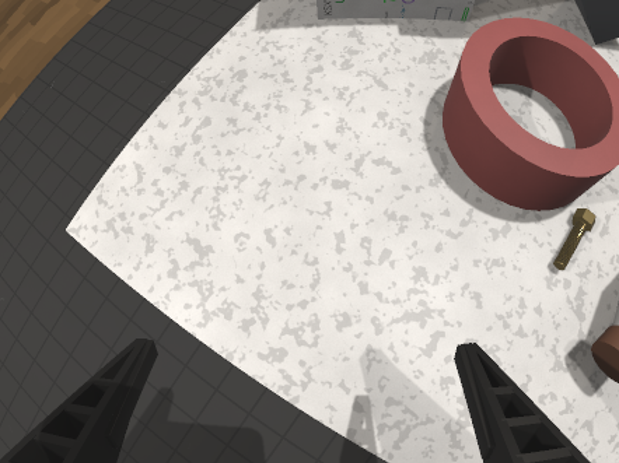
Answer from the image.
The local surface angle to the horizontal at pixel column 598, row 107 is 90°.
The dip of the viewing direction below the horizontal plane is 72°.
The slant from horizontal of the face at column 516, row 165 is 90°.
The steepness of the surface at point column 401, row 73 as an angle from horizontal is 0°.
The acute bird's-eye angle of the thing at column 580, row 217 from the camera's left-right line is 50°.
